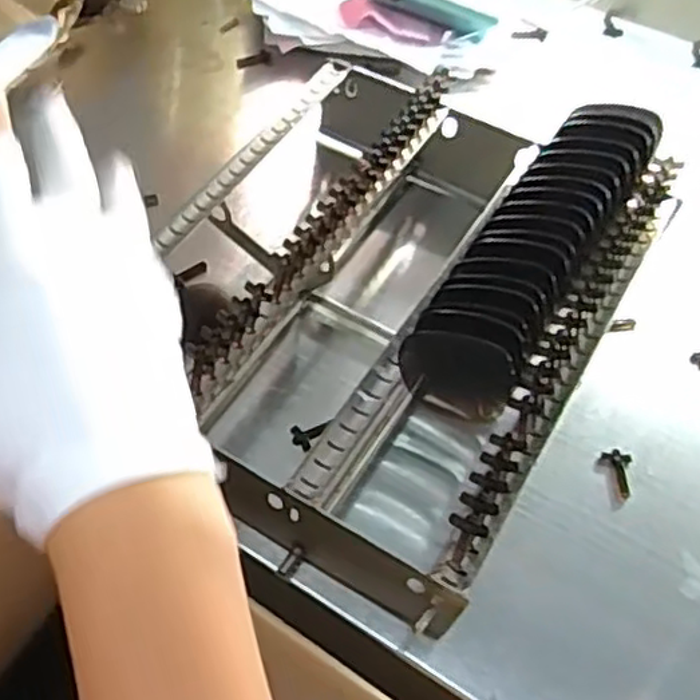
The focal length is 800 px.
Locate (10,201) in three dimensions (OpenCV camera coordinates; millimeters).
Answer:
(-104, -45, 235)

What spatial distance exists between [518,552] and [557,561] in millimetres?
20

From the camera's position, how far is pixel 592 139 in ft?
1.638

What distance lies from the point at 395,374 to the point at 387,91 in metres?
0.266

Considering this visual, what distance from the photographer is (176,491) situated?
0.204m

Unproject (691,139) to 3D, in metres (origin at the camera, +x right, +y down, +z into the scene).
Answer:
(0.253, -0.156, 0.690)

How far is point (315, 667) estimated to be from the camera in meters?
0.341

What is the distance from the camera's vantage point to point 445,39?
0.696m

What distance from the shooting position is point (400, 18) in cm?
68.5

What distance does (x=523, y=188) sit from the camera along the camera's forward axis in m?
0.485

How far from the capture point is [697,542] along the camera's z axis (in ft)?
1.506

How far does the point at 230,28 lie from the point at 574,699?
587 millimetres

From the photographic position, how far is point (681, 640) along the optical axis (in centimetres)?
42.2

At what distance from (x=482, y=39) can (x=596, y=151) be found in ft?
0.948

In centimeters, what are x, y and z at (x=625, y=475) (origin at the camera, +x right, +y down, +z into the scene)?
(14.9, 7.3, 47.8)

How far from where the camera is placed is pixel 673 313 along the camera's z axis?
564 millimetres
